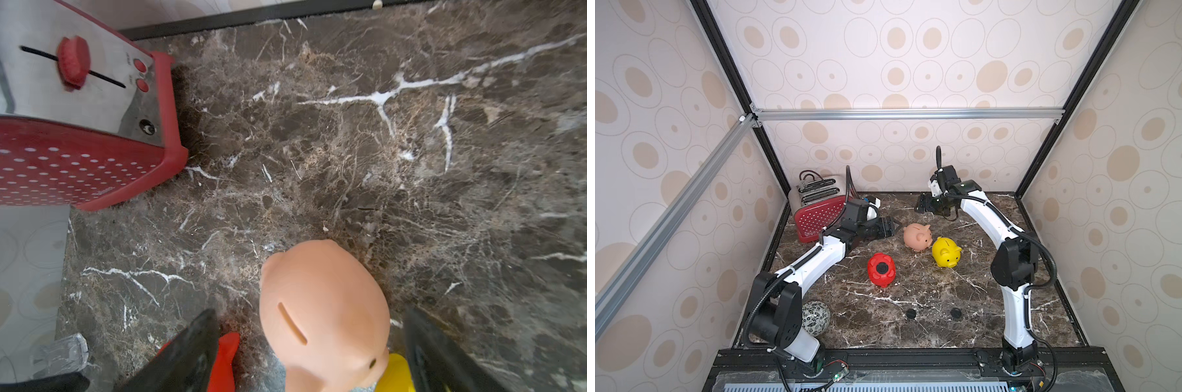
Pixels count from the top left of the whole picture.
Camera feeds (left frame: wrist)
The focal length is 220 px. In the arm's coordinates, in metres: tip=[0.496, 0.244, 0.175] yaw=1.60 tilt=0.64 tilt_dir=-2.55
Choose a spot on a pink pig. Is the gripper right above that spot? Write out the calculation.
Pink pig: pixel (324, 316)
Where the gripper would land: (352, 270)
Gap right in the picture ≈ -0.014 m
Gap up in the picture ≈ -0.025 m
Picture right, in the arm's axes = (cos(yaw), sin(yaw)) = (cos(1.60), sin(1.60)) = (-0.029, 1.000)
Picture up, in the arm's axes = (-sin(yaw), cos(yaw)) = (-1.000, -0.029)
Move = gap right × picture right + gap up × picture up = -0.014 × (-0.029, 1.000) + (-0.025) × (-1.000, -0.029) = (0.025, -0.013) m
Goal = tip + move = (0.496, 0.244) + (0.025, -0.013) = (0.521, 0.231) m
Length of the move = √(0.025² + (-0.013)²) = 0.028 m
Lined up (within 0.02 m)? 0.028 ≥ 0.02, so no
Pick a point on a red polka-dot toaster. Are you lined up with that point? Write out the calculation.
Red polka-dot toaster: pixel (81, 136)
Where the gripper would land: (352, 270)
Gap right in the picture ≈ -0.265 m
Gap up in the picture ≈ 0.113 m
Picture right, in the arm's axes = (cos(yaw), sin(yaw)) = (cos(1.60), sin(1.60)) = (-0.029, 1.000)
Picture up, in the arm's axes = (-sin(yaw), cos(yaw)) = (-1.000, -0.029)
Move = gap right × picture right + gap up × picture up = -0.265 × (-0.029, 1.000) + 0.113 × (-1.000, -0.029) = (-0.105, -0.268) m
Goal = tip + move = (0.496, 0.244) + (-0.105, -0.268) = (0.391, -0.024) m
Length of the move = √((-0.105)² + (-0.268)²) = 0.288 m
Lined up (within 0.02 m)? 0.288 ≥ 0.02, so no
